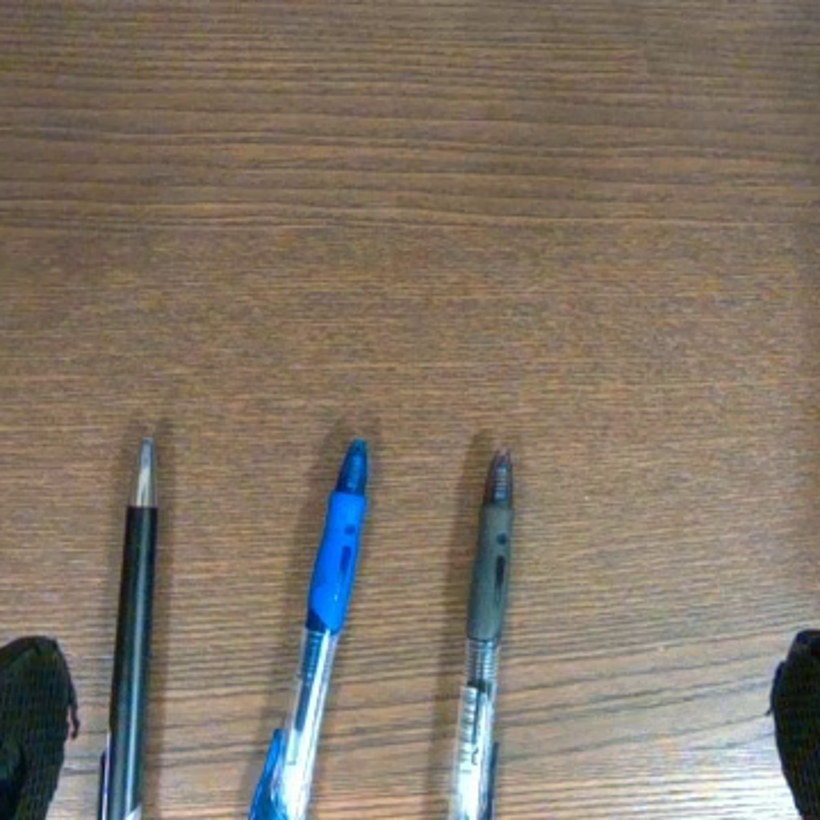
- From the viewpoint of someone looking back toward the camera, is the blue pen at (283,786) right of the black pen at (121,764)?
- No.
- If a box is put right beside the grey pen at (477,761) on its right-hand side in the picture, is it horizontally closer to the blue pen at (283,786) than the grey pen at (477,761) is?
- No.
- Spin the picture half a turn in its own plane. Which side of the black pen at (121,764) is the grey pen at (477,761) on then, right or left?
- Left.
